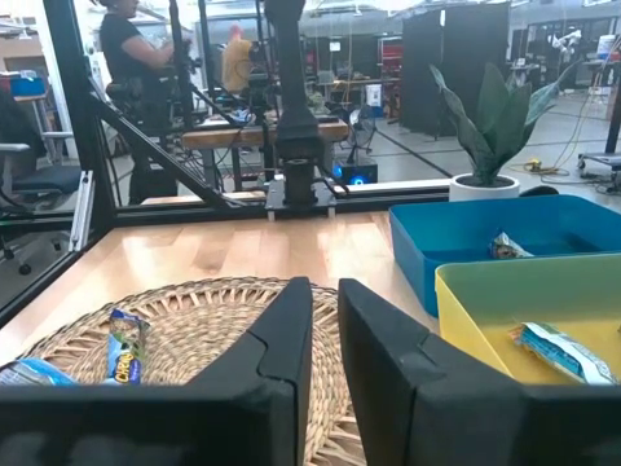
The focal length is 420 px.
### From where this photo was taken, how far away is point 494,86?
560 millimetres from the camera.

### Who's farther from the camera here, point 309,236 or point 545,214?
It's point 309,236.

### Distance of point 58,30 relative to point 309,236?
The distance is about 540 millimetres.

